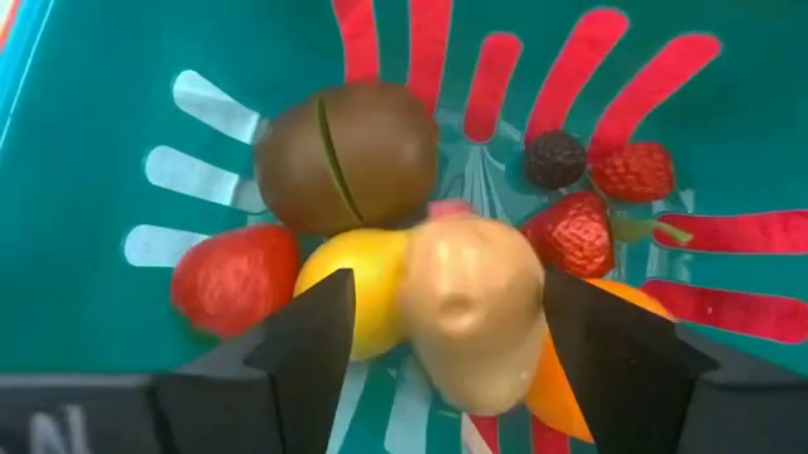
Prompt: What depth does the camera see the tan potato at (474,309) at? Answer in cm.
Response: 10.4

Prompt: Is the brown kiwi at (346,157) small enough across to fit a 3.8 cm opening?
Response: no

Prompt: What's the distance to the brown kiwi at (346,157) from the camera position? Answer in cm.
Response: 12.8

